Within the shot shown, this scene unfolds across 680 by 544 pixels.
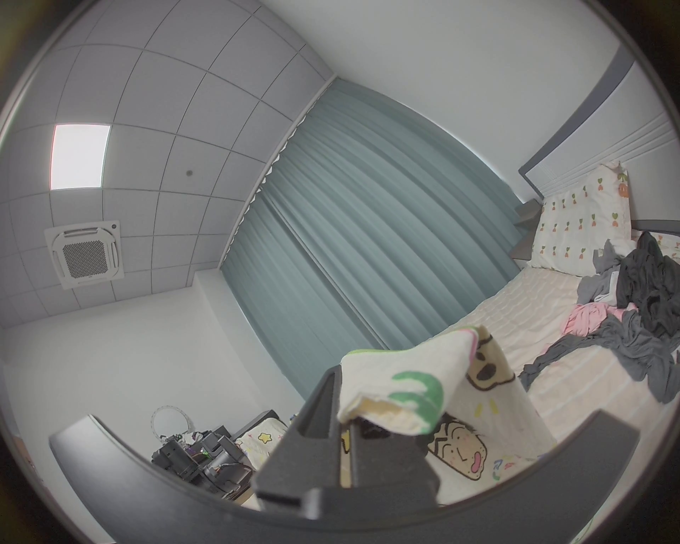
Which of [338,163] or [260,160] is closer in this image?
[338,163]

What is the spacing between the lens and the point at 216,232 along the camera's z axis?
231.6 centimetres

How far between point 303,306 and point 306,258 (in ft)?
1.84

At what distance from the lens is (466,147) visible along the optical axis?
3.625ft

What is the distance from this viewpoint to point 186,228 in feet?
6.19

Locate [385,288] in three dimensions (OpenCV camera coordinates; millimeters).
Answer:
(411, 146, 1597)

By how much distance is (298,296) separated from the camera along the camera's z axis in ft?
6.83

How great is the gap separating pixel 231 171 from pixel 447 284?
250.9 centimetres

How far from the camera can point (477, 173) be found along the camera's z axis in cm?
111.4

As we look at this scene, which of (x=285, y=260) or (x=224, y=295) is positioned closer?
(x=285, y=260)

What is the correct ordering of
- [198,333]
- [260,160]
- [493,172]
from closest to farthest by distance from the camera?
[493,172] < [260,160] < [198,333]

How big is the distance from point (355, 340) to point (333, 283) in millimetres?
634

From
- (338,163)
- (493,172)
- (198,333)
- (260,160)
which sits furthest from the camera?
(198,333)

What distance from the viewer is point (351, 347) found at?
6.019 feet

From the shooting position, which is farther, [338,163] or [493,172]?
[338,163]

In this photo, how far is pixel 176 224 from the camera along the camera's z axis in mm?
1721

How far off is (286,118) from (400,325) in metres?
2.50

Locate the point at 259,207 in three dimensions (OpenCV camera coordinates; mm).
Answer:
(-1052, -863, 2231)

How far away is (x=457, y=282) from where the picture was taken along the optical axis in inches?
51.32

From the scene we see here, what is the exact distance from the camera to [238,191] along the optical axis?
6.788ft

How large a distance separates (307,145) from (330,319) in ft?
6.37

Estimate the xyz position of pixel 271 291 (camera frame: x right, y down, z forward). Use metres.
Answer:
(-0.886, 0.247, 2.306)

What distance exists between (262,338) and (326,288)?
57.40 inches
